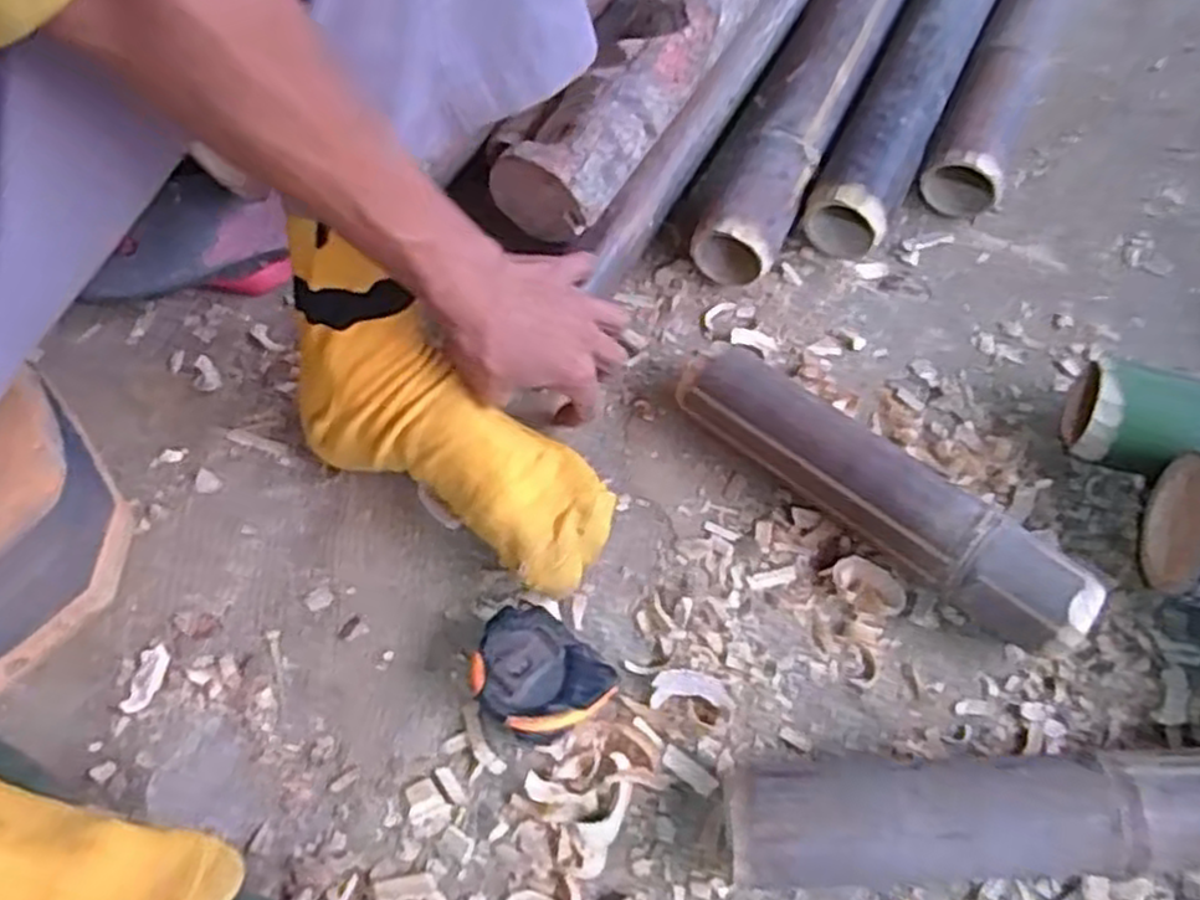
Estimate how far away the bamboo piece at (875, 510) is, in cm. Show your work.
Edges: (686, 368), (1088, 634)
Real span ≈ 27.8 cm
Span in pixels = √((1088 − 686)² + (634 − 368)²) = 482 px
Focal length ≈ 910 px
Depth = focal length × real span ÷ span in pixels = 910 × 27.8 ÷ 482 = 52.5 cm
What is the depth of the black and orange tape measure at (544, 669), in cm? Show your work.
Edges: (486, 622), (588, 718)
Real span ≈ 7.3 cm
Span in pixels = √((588 − 486)² + (718 − 622)²) = 140 px
Depth = focal length × real span ÷ span in pixels = 910 × 7.3 ÷ 140 = 47.5 cm
